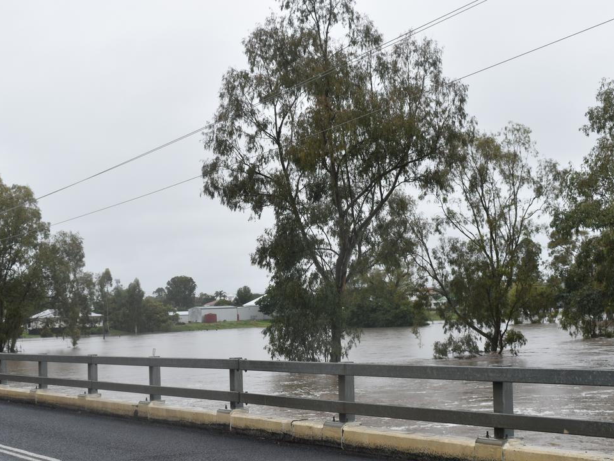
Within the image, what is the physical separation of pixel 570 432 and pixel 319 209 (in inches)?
961

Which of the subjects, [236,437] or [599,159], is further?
[599,159]

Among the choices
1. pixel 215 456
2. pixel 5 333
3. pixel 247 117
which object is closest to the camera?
pixel 215 456

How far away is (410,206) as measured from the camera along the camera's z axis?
3501 centimetres

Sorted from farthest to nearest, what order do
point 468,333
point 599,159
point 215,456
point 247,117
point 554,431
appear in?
point 468,333, point 247,117, point 599,159, point 215,456, point 554,431

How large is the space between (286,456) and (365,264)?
2409 cm

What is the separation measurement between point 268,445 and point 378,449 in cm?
147

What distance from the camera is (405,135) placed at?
28620 mm

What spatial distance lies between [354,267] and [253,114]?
8131mm

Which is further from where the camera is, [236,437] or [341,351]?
[341,351]

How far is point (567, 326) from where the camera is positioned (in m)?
33.7

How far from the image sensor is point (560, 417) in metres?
6.09

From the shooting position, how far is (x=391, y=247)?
31.9 metres

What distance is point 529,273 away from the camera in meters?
37.2

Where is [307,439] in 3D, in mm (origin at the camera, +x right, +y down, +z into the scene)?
(12, 2426, 8195)

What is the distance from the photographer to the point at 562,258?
3666cm

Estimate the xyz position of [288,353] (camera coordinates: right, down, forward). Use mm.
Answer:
(-794, 5191, 29748)

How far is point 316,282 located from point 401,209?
556 centimetres

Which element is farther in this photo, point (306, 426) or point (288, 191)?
point (288, 191)

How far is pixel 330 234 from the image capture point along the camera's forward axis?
3092 cm

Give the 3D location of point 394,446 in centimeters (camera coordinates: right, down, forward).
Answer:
(90, 222, 727)

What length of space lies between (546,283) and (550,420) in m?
33.8

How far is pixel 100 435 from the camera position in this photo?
931 cm
